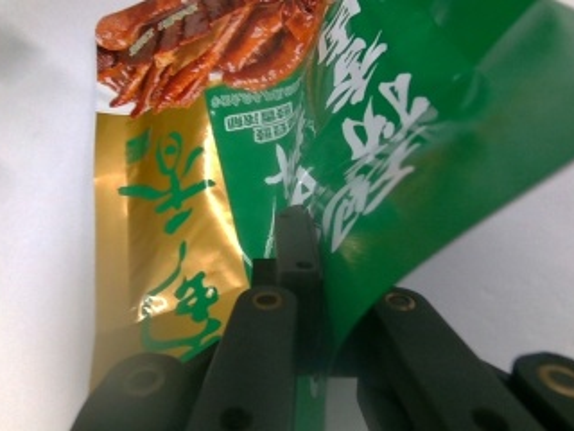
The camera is 0.129 m above the table.
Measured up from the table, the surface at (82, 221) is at 0.000 m.
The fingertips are 0.024 m off the table.
